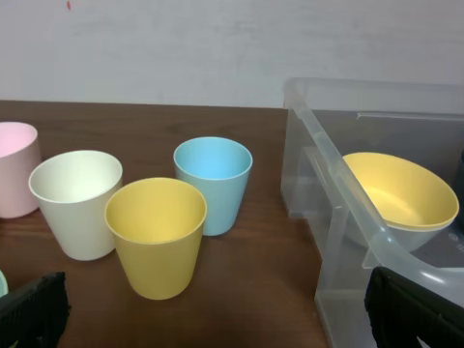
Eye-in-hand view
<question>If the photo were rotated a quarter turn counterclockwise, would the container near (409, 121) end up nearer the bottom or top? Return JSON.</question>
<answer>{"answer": "top"}</answer>
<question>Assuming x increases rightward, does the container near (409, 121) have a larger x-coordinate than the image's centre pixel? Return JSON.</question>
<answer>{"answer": "yes"}</answer>
